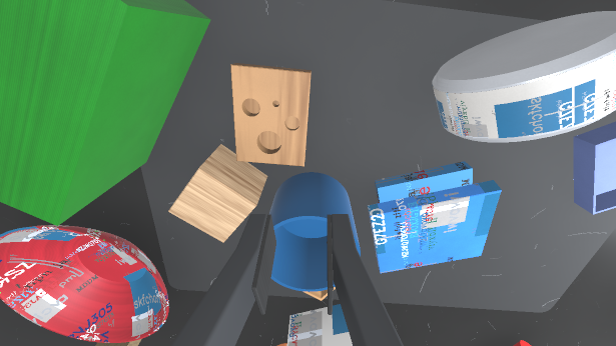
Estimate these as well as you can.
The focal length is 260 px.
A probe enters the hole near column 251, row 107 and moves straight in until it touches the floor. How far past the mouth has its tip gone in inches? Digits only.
0.3

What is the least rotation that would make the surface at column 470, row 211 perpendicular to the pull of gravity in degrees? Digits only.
13

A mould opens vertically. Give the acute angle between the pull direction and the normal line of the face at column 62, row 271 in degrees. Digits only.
40

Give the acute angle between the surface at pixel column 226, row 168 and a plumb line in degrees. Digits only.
0

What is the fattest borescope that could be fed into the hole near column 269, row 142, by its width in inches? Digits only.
0.7

